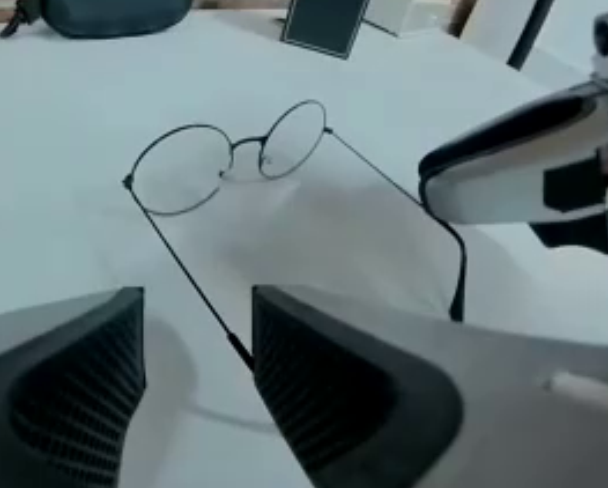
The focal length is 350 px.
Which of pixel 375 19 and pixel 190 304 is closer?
pixel 190 304

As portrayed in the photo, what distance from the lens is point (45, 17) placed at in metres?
0.20

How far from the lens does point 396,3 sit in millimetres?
511

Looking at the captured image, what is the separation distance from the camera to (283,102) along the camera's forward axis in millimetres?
280

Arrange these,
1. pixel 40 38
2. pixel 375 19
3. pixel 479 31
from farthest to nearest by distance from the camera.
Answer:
pixel 479 31 → pixel 375 19 → pixel 40 38

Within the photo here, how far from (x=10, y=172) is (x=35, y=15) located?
17.2 centimetres

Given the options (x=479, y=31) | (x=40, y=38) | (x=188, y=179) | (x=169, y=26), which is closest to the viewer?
(x=188, y=179)

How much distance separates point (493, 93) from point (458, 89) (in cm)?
8.6

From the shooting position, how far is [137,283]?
5.78 inches

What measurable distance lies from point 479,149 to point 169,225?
159 mm

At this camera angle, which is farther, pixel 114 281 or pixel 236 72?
pixel 236 72

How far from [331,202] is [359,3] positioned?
0.26m

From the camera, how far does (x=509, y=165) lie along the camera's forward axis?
144mm

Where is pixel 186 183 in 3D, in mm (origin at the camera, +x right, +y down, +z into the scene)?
(-66, -32, 189)

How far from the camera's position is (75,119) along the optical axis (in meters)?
0.18

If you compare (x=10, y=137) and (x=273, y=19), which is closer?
(x=10, y=137)

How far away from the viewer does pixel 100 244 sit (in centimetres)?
14.9

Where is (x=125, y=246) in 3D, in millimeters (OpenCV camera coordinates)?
(-82, 5, 154)

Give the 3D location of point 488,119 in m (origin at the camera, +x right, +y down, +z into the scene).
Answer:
(0.235, -0.137, 0.414)

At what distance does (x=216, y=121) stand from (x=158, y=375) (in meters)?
0.17

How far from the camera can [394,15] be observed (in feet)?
1.72

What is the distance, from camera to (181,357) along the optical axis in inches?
5.46

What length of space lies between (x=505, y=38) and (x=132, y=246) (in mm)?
1406
